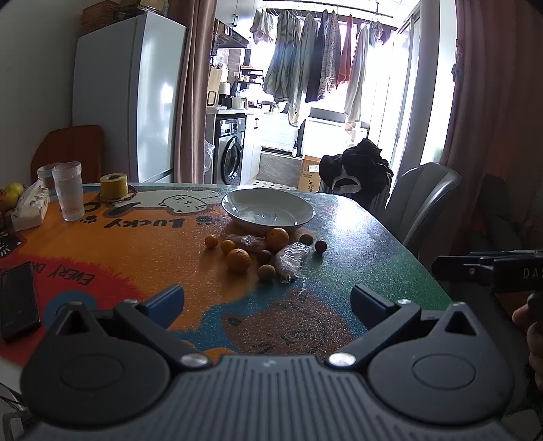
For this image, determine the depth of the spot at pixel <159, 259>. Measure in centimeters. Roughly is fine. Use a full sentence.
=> The distance from the camera to the spot at pixel <159, 259> is 40cm.
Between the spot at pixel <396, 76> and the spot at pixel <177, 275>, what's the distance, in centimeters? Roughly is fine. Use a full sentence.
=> From the spot at pixel <396, 76> to the spot at pixel <177, 275> it is 236cm.
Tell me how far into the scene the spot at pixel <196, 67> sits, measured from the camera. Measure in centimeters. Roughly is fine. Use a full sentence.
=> The spot at pixel <196, 67> sits 118cm from the camera.
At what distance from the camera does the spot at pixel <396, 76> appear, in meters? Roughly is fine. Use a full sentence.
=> The estimated depth of the spot at pixel <396, 76> from the camera is 1.74m.
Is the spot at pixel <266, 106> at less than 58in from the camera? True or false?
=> false
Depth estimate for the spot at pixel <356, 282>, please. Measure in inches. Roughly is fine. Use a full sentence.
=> The spot at pixel <356, 282> is at a depth of 16in.
